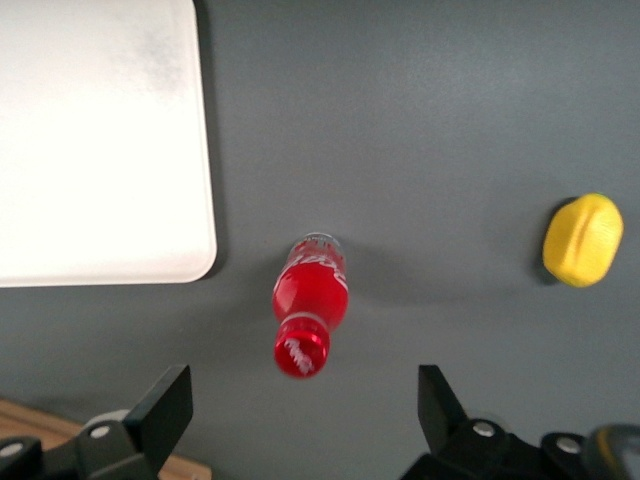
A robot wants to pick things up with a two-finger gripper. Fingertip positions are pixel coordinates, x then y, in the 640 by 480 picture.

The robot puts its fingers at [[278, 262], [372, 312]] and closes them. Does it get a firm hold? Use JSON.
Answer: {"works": false, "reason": "slips"}

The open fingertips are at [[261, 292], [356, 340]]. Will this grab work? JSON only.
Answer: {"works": true}

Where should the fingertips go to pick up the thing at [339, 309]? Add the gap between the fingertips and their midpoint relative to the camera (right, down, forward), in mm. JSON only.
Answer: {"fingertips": [[267, 317], [341, 328]], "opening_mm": 42, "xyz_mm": [-11, 47, 218]}

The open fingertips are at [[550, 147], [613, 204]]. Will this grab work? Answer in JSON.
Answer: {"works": false, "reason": "slips"}

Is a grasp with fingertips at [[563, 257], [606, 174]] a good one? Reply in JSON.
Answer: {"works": false, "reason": "finger_hits_object"}

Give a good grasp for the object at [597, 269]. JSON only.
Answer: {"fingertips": [[547, 280], [601, 191]]}

